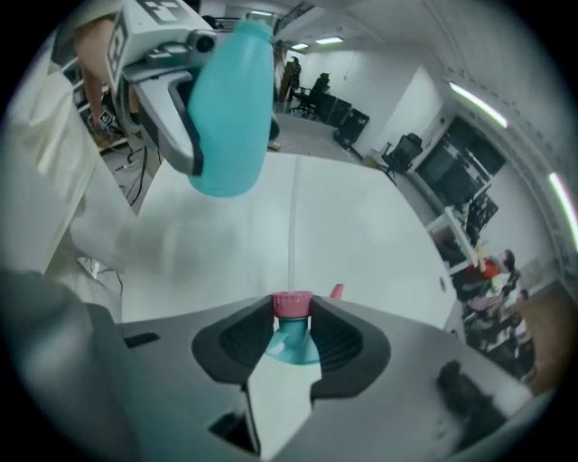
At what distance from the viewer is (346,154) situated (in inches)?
106.57

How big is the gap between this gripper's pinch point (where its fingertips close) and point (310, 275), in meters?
0.106

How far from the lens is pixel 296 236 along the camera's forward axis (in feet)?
0.773

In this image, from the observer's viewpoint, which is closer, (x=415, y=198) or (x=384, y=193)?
(x=384, y=193)

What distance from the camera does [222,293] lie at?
6.38 inches

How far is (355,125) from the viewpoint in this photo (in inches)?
98.53

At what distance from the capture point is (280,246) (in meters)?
0.219

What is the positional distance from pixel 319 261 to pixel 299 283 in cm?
5.3

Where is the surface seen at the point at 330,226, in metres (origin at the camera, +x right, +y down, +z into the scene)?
(0.076, -0.013, 0.269)

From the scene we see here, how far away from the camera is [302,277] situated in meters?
0.200

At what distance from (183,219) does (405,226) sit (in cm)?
57.4

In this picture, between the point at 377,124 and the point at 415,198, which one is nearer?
the point at 377,124

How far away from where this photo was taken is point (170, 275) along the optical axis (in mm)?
151

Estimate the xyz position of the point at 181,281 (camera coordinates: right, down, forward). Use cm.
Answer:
(-15.5, 6.8, 15.3)

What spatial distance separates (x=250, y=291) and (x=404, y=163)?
3437 mm

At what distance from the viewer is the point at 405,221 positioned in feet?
1.236

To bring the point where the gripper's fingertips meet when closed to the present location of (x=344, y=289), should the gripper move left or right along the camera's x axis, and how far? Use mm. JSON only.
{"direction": "right", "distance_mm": 93}

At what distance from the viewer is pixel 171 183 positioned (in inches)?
8.72

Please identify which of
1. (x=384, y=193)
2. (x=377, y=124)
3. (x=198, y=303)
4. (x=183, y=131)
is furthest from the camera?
(x=377, y=124)

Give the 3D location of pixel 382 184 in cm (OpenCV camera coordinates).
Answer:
(35.1, -18.7, 46.1)

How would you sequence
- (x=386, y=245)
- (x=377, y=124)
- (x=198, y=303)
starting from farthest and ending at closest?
(x=377, y=124) → (x=386, y=245) → (x=198, y=303)

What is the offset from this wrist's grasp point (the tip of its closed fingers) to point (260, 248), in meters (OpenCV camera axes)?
(-0.043, -0.027, 0.103)

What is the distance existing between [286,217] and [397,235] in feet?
1.034

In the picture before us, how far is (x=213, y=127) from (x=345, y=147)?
12.017 ft

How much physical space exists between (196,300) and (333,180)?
0.399 m

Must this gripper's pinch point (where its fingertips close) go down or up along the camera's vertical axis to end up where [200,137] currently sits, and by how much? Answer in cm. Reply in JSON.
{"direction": "up", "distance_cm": 12.7}
